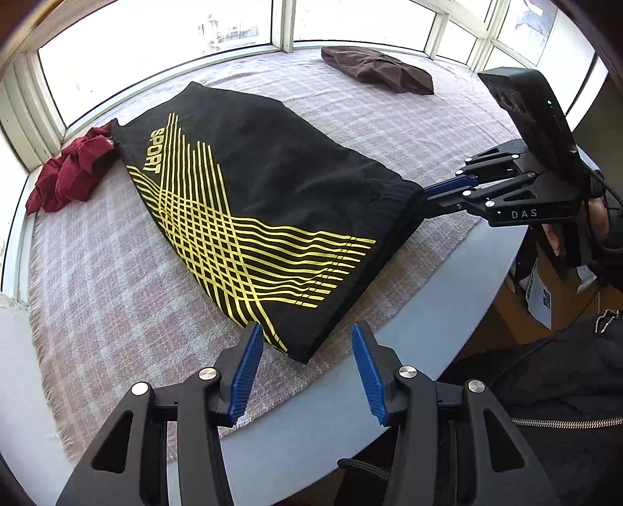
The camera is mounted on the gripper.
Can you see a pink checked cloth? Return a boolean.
true

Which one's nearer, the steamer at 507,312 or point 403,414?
I don't see any steamer in this image.

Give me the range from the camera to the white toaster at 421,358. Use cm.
The camera can't see the white toaster from here.

